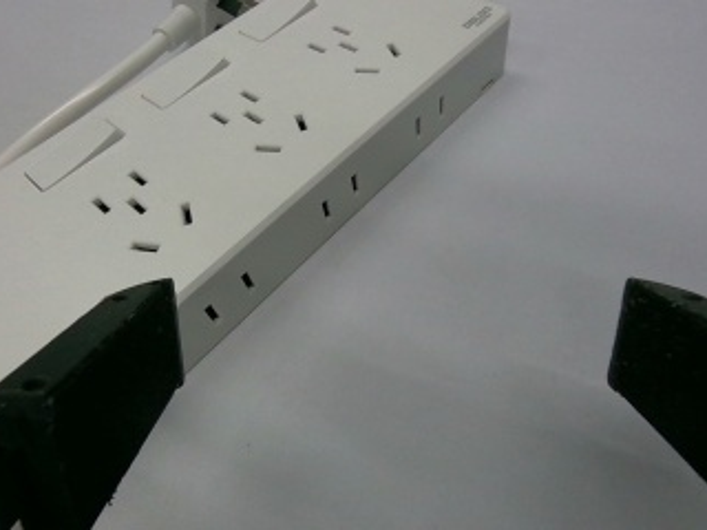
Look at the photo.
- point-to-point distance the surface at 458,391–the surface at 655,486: 4 centimeters
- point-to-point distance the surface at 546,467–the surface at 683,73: 15 centimeters
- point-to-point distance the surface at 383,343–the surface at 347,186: 5 centimeters
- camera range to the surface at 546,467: 10 centimeters
